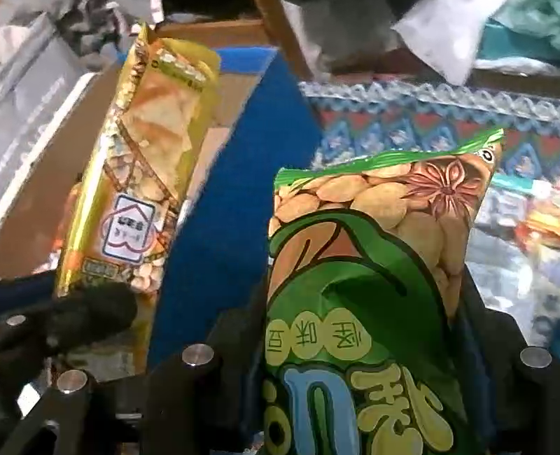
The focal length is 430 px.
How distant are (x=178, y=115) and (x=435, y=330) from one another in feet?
0.40

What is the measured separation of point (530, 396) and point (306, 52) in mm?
791

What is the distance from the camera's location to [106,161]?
14.8 centimetres

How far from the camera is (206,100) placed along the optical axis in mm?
169

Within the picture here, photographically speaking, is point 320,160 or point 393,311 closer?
point 393,311

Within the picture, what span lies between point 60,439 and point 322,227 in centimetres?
7.2

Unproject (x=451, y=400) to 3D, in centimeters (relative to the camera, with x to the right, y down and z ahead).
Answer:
(3.3, 3.7, 7.8)

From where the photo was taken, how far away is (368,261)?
89mm

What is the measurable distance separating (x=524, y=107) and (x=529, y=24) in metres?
0.12

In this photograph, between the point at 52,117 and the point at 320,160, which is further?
the point at 52,117

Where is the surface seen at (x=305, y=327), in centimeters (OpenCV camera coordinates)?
(0.5, 2.0, 8.5)

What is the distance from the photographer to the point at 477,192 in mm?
101

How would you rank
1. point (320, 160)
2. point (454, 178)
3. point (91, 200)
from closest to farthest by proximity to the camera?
point (454, 178), point (91, 200), point (320, 160)

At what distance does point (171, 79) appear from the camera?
158mm

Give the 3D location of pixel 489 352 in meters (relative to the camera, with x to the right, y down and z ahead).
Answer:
(0.039, 0.026, 0.075)

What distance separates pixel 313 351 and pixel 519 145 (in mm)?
298

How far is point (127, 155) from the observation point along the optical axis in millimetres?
152

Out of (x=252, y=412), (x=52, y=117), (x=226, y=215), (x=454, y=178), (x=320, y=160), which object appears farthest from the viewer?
(x=52, y=117)

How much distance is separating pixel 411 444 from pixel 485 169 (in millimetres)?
74

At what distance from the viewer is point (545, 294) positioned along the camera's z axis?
0.24m

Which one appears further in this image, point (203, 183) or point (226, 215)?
point (226, 215)

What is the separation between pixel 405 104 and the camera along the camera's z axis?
0.35 metres

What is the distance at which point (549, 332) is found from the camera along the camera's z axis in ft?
0.75
